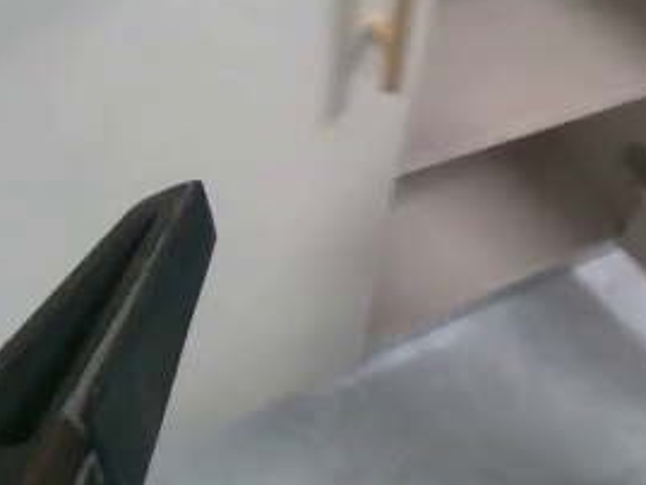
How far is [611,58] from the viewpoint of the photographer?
726 millimetres

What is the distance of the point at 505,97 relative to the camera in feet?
2.23

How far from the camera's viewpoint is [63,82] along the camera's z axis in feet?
1.24

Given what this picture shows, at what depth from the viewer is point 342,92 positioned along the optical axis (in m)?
0.48

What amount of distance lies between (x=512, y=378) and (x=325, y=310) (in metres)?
0.36

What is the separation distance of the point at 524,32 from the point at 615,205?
1.049ft

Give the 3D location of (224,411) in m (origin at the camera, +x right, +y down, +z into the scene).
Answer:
(-0.094, 0.168, 0.803)

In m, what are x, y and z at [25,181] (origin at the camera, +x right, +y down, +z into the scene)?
(-0.147, -0.031, 0.422)

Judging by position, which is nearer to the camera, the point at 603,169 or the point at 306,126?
the point at 306,126

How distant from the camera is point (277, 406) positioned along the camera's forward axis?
92.8 centimetres

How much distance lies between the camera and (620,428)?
958mm

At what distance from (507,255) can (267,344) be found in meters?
0.35

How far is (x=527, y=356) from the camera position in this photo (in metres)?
0.99

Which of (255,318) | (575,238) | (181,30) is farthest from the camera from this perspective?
(575,238)

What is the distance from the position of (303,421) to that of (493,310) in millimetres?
288

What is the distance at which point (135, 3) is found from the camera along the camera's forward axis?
14.15 inches

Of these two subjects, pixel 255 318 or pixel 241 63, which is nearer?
pixel 241 63

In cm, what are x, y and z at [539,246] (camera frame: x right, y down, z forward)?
(26.5, 0.4, 93.6)

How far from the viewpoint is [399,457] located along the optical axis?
91.6cm

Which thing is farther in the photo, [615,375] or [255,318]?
[615,375]

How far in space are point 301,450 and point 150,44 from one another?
624mm

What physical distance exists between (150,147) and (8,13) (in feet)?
0.39

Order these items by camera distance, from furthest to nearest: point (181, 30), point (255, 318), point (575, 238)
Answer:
point (575, 238), point (255, 318), point (181, 30)
